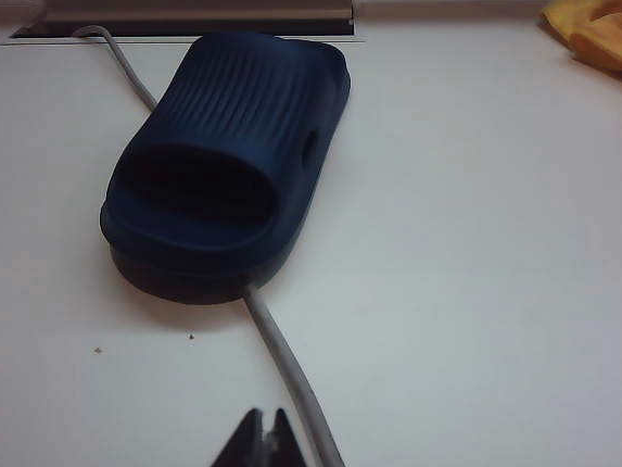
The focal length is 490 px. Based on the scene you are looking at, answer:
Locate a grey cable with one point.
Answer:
(286, 371)

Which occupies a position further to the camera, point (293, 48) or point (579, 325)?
point (293, 48)

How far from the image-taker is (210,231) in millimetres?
243

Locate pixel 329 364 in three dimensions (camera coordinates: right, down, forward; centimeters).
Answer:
(0.8, 5.8, 21.8)

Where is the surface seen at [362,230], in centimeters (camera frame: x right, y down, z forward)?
(2.9, -0.2, 28.5)

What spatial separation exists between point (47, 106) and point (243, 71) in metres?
0.222

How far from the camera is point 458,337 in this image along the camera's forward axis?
0.226m

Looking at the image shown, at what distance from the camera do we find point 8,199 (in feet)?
1.034

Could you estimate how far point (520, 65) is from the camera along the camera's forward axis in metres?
0.438

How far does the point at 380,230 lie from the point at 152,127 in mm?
139

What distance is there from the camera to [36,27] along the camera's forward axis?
1.826ft

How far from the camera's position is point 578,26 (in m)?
0.450

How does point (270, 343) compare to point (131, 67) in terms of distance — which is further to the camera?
point (131, 67)

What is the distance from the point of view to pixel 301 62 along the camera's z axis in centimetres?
28.9

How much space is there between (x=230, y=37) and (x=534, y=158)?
212mm

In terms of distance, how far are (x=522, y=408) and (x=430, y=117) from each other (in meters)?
0.241

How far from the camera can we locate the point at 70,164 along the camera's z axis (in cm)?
34.4

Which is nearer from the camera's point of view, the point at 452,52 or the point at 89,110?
the point at 89,110
